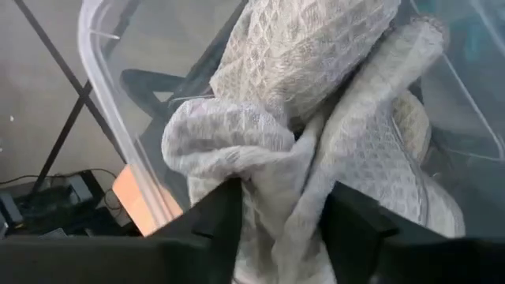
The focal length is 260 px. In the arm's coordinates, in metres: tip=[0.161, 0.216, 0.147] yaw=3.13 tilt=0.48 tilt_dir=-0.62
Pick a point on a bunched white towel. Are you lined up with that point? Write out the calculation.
Bunched white towel: at (316, 150)
Spot straight below the gripper: (278, 188)
Error right in the picture ≈ 0.017 m
Error up in the picture ≈ 0.018 m
Picture right, in the arm's axes = (cos(yaw), sin(yaw)) = (cos(3.13), sin(3.13)) = (-1.000, 0.012)
Picture up, in the arm's axes = (-sin(yaw), cos(yaw)) = (-0.012, -1.000)
Move = error right · picture right + error up · picture up = 0.017 · (-1.000, 0.012) + 0.018 · (-0.012, -1.000) = (-0.017, -0.018) m
New position = tip + move = (0.161, 0.216) + (-0.017, -0.018) = (0.144, 0.198) m
Distance to move = √((-0.017)² + (-0.018)²) = 0.025 m
Lined up (within 0.02 m)? 0.025 ≥ 0.02, so no
